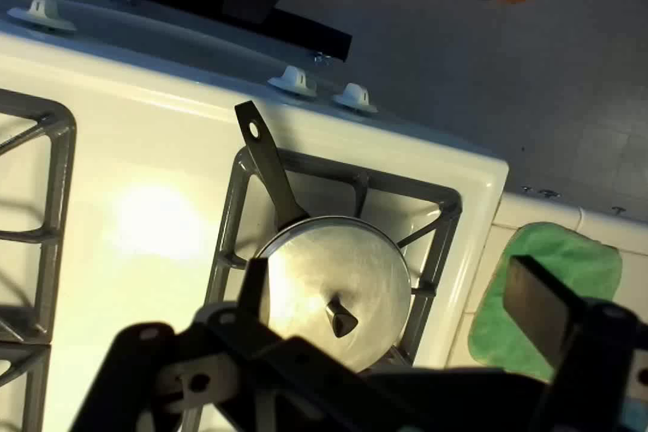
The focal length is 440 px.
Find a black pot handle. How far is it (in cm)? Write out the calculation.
Location: (260, 144)
Edge pixels: (238, 104), (293, 223)
Apparent span = √((293 − 238)² + (223 − 104)²) = 131 px
True span ≈ 11.0 cm
Distance = focal length × true span / apparent span = 440 × 11.0 / 131 = 36.9 cm
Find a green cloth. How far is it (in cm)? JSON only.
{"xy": [581, 261], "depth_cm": 55.9}
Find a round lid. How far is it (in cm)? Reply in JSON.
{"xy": [337, 291], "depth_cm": 38.9}
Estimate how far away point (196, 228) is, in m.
0.45
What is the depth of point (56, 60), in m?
0.38
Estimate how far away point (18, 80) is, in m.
0.37
